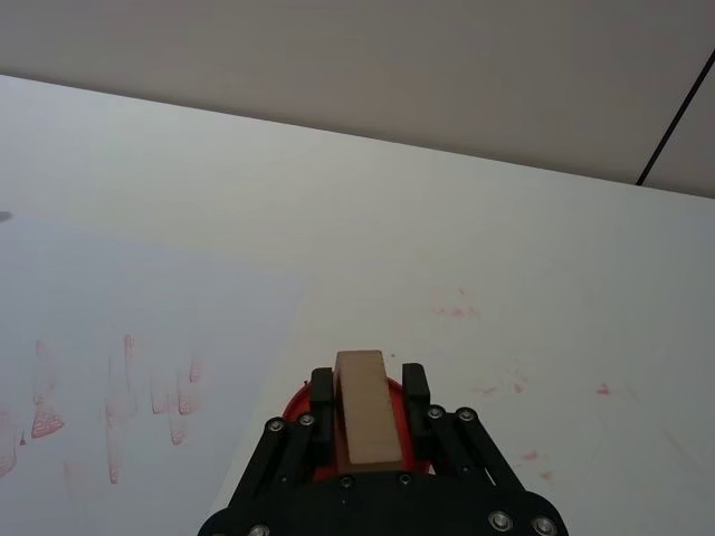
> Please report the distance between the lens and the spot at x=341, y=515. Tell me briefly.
Depth: 3.9 inches.
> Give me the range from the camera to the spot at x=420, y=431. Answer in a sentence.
That's 5.5 inches.
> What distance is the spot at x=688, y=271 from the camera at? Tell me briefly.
Roughly 11.8 inches.
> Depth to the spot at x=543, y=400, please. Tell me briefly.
Approximately 8.7 inches.
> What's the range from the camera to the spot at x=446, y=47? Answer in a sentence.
The camera is 13.8 inches from the spot at x=446, y=47.
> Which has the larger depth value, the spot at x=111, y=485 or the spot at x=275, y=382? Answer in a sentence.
The spot at x=275, y=382 is deeper.
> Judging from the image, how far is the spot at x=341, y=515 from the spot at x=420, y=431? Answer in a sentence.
It comes to 1.9 inches.
